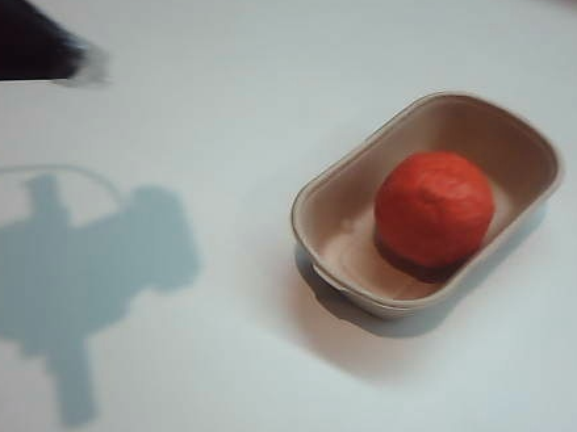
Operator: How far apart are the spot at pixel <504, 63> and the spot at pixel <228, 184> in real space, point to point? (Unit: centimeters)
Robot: distance from the spot at pixel <504, 63> to the spot at pixel <228, 184> is roughly 27.1 centimeters
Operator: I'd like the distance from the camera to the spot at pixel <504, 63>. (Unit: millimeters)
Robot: The z-distance from the camera to the spot at pixel <504, 63> is 529 millimeters.
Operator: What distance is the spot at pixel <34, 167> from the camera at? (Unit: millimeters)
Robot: From where the picture was taken, the spot at pixel <34, 167> is about 454 millimeters away.
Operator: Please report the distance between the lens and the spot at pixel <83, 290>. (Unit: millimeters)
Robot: From where the picture was taken, the spot at pixel <83, 290> is about 389 millimeters away.
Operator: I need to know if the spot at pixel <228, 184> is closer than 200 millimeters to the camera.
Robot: no
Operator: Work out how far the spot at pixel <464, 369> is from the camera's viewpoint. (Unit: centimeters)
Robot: The spot at pixel <464, 369> appears at a camera distance of 35.5 centimeters.
